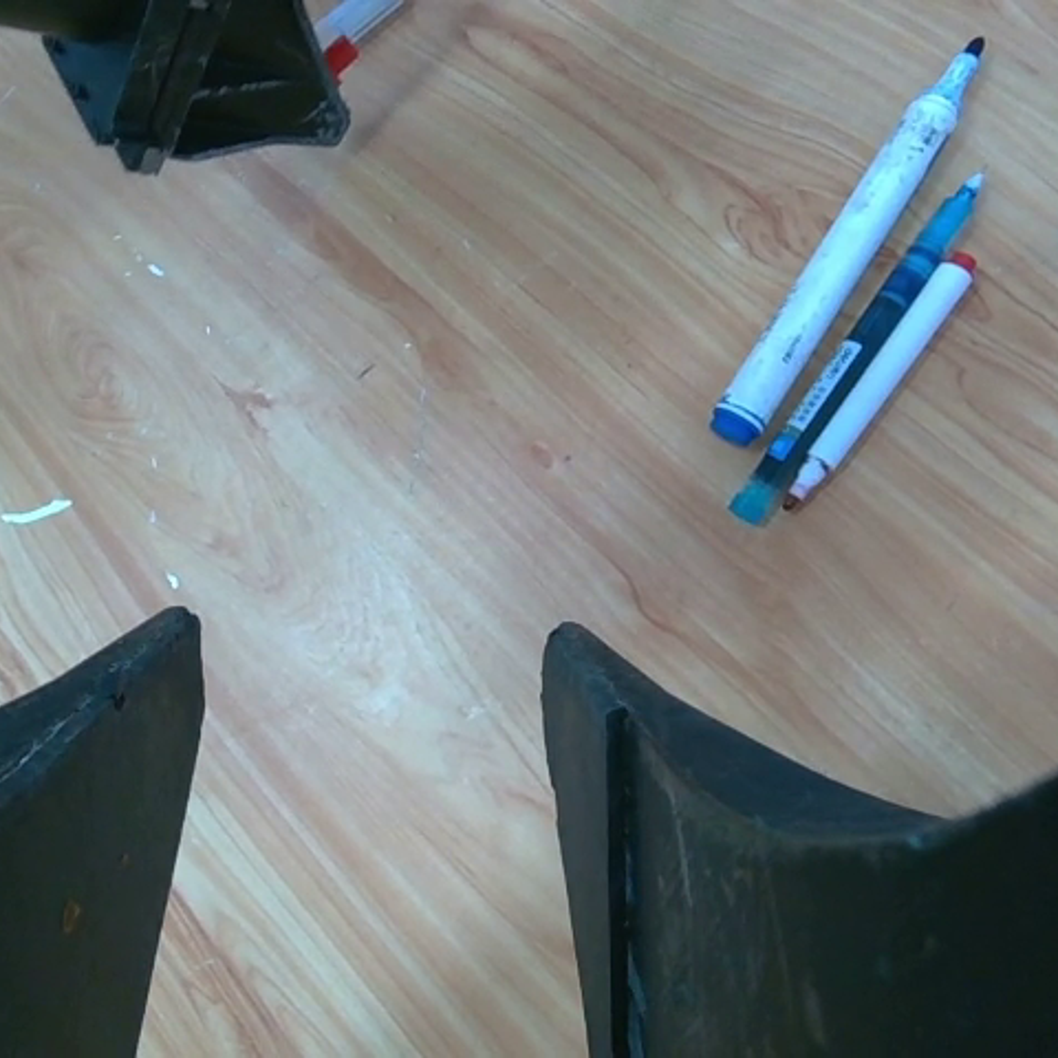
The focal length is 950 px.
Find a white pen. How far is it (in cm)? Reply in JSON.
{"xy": [944, 287], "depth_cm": 26.6}
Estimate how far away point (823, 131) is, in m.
0.294
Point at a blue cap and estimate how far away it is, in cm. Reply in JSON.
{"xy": [737, 428], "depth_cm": 27.6}
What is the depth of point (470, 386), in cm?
31.9
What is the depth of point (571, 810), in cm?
12.2
